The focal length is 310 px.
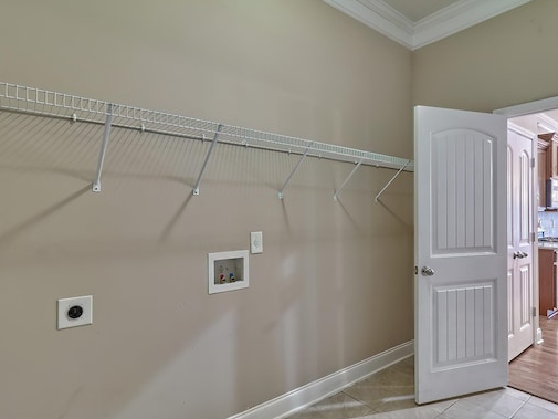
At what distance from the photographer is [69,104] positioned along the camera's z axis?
1337 millimetres

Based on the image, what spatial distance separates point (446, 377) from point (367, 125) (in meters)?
1.96

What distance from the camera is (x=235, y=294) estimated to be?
181 cm

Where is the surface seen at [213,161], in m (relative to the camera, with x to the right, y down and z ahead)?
(-0.36, -0.26, 1.73)

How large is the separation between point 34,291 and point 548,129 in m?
6.16

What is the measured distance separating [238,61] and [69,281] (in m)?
1.43

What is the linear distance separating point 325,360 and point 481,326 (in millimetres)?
1181

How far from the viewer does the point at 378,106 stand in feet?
8.68

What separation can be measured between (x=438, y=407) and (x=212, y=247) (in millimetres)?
1859

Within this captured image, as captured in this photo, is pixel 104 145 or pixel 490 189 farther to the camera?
pixel 490 189

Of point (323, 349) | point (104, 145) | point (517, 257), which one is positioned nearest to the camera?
point (104, 145)

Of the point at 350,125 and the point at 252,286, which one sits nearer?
the point at 252,286

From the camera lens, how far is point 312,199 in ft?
7.13

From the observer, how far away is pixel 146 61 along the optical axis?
1529 mm

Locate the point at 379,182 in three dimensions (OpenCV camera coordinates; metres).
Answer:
(0.85, -0.22, 2.63)

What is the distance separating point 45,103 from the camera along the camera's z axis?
3.87 ft

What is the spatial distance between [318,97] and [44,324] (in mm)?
2012

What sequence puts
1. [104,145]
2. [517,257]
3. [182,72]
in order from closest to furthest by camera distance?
1. [104,145]
2. [182,72]
3. [517,257]

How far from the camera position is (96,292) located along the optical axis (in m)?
1.39

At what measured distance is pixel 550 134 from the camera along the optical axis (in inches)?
174

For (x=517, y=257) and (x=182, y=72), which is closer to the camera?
(x=182, y=72)

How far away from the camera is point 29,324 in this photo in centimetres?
125

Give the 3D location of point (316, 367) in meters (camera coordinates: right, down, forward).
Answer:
(0.26, 1.11, 2.18)
